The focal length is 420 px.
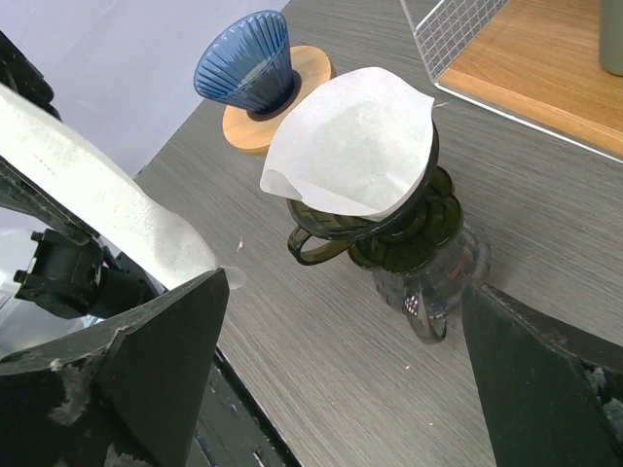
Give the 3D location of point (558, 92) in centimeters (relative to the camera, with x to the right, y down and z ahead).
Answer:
(23.8, -13.6, 38.4)

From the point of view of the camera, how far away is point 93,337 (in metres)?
0.091

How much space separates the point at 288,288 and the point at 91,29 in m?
0.532

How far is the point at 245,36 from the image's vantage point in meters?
0.369

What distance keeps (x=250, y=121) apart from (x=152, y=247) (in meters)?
0.261

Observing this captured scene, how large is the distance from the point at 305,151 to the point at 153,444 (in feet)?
0.679

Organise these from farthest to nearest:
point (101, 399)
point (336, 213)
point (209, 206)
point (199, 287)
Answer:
1. point (209, 206)
2. point (336, 213)
3. point (199, 287)
4. point (101, 399)

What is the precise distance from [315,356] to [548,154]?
295 mm

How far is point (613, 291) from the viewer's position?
11.81 inches

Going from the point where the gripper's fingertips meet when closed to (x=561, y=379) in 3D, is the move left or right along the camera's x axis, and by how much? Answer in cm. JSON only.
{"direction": "right", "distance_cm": 3.6}

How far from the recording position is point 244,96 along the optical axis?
1.158ft

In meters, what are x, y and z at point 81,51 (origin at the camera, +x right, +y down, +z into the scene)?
(-0.356, -0.284, 0.685)

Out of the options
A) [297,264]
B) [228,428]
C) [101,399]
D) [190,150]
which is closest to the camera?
[101,399]

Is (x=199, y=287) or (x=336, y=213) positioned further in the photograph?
(x=336, y=213)

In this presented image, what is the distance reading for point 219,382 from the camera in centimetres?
46.1

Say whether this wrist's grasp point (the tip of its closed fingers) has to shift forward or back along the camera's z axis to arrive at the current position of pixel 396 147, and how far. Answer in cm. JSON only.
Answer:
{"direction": "forward", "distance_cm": 10.4}

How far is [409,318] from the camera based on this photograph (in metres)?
0.304

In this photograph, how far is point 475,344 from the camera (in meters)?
0.126

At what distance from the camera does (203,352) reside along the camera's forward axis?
130mm

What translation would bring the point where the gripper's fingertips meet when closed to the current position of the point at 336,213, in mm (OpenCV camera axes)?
(2, -28, 68)

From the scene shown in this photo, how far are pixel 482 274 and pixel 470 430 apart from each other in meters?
0.122

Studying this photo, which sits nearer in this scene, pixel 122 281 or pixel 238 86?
pixel 238 86

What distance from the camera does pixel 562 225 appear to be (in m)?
0.342

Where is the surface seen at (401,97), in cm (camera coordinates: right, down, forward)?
(5.2, -7.8, 23.9)

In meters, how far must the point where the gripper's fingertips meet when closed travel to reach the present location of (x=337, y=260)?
0.303

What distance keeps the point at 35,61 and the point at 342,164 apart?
0.607 metres

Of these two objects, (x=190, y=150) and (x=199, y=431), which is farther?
(x=190, y=150)
